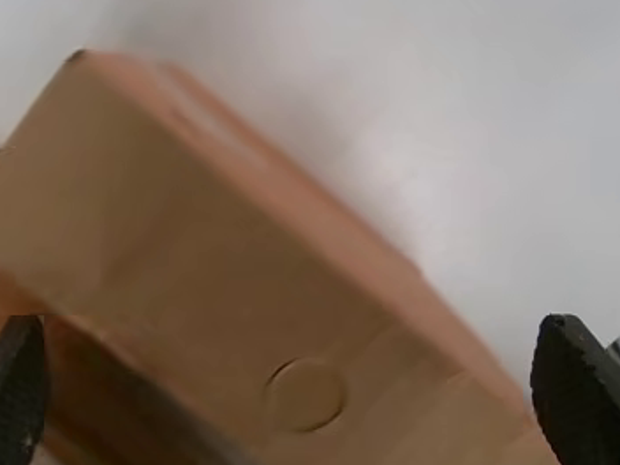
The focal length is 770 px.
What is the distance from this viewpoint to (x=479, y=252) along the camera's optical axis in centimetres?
46.9

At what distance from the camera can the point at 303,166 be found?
435 mm

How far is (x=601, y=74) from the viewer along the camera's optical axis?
0.45 m

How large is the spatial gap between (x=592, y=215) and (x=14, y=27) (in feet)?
1.12

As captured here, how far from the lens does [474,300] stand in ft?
1.57

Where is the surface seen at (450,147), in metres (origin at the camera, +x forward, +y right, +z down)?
(0.447, 0.077, -0.047)

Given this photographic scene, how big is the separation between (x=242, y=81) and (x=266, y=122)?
2.6cm

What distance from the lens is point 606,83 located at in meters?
0.45

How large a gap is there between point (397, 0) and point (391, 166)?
0.09 m

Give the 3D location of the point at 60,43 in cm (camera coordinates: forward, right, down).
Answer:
(39.2, -12.9, -9.7)

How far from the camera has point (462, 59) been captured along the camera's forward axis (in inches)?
17.06

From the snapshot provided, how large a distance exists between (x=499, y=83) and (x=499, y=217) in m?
0.08

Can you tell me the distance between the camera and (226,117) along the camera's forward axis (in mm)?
381

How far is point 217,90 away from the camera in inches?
16.33

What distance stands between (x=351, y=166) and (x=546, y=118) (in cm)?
11.3

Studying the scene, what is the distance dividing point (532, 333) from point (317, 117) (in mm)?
194

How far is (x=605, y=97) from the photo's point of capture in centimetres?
45.4

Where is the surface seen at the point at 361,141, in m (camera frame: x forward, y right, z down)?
(0.437, 0.028, -0.050)
